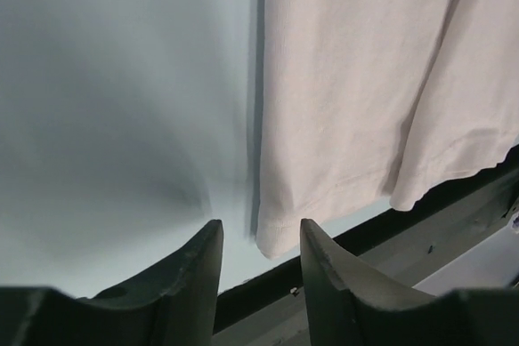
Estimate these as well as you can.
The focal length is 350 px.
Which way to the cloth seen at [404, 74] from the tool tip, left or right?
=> Right, judging by the image.
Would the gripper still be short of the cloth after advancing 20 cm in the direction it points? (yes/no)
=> no
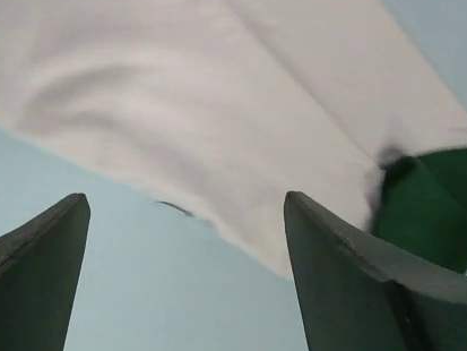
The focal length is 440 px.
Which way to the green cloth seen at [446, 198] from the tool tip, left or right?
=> Right, judging by the image.
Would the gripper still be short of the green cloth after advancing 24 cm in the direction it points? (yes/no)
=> no
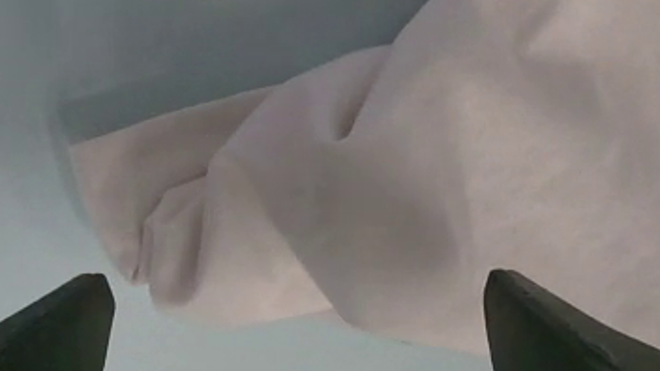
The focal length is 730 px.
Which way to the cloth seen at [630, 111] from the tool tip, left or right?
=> Right, judging by the image.
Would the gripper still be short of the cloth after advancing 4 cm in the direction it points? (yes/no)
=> yes
